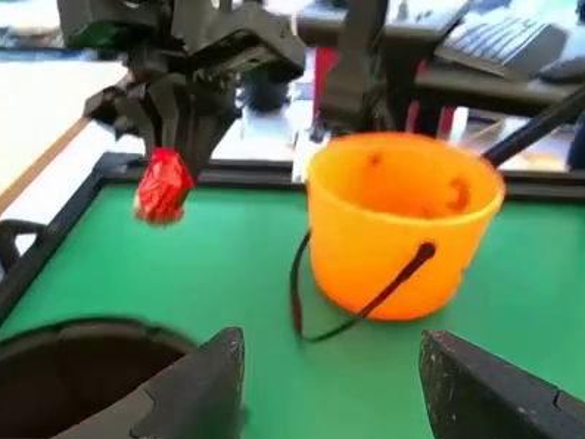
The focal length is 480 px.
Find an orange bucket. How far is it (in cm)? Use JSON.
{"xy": [404, 192], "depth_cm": 53.2}
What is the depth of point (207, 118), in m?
0.319
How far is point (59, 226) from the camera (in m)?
0.588
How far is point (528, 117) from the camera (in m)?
0.858
